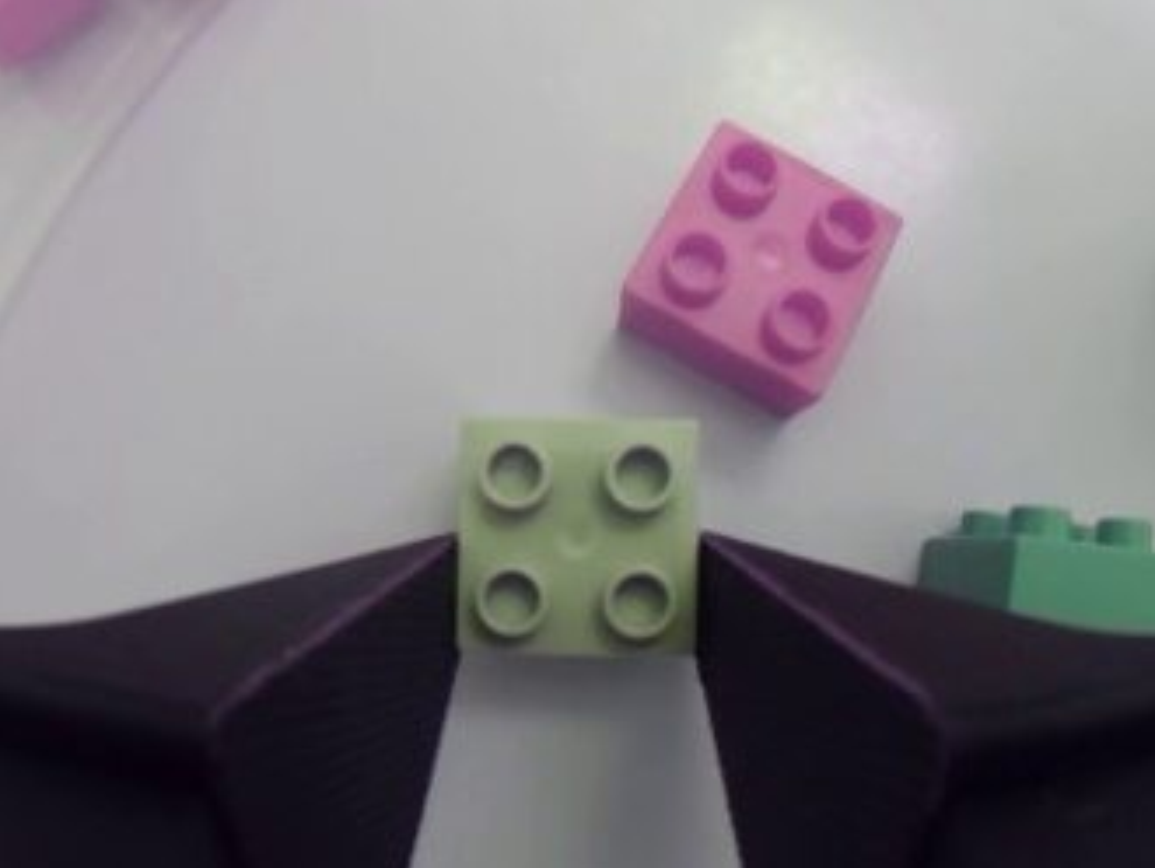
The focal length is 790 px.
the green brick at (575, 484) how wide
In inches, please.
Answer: 1
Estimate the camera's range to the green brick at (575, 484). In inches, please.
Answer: 4
